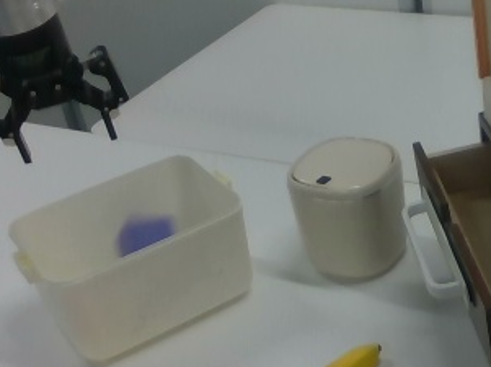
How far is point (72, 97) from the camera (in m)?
1.033
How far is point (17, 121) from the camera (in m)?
1.031
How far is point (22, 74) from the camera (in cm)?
97.8
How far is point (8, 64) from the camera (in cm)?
97.1
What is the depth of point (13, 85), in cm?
101.0
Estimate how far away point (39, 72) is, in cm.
98.1
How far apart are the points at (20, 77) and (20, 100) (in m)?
0.047
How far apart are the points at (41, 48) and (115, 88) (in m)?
0.099
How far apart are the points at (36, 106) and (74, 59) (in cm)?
6.5
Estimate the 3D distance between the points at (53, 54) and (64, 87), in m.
0.047
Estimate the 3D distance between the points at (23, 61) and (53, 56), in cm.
2.9
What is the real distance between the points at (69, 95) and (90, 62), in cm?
4.1
